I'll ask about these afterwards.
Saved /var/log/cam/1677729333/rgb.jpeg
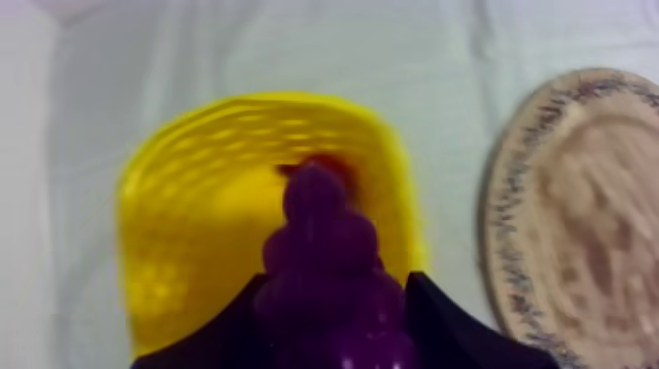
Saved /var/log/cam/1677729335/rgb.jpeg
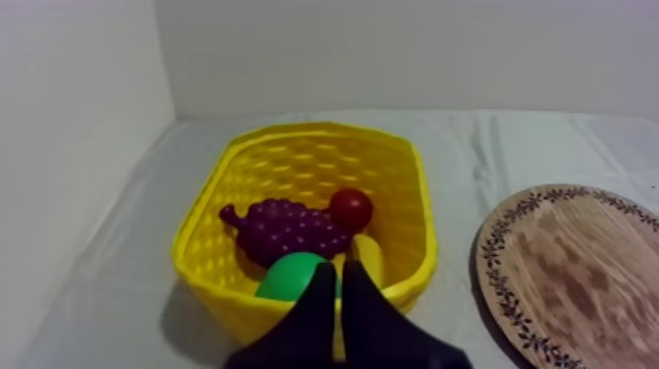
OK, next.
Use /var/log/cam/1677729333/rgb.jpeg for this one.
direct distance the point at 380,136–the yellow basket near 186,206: 16.0 centimetres
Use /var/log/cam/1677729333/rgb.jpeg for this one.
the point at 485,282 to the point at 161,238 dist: 26.0 centimetres
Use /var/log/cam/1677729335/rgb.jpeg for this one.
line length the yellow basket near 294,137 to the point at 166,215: 21.1 centimetres
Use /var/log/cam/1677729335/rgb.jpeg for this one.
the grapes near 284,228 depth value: 35.4 centimetres
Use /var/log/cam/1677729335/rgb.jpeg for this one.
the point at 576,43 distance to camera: 56.5 centimetres
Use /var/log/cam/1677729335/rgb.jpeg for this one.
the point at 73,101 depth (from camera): 40.4 centimetres
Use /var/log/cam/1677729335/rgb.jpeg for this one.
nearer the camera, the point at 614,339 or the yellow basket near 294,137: The point at 614,339
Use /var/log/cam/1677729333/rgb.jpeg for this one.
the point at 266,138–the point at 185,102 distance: 15.2 centimetres
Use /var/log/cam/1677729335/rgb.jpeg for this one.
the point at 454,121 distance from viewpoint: 61.0 centimetres
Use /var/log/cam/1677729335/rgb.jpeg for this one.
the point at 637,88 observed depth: 58.6 centimetres
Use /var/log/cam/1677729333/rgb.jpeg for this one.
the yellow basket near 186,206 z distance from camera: 28.3 centimetres
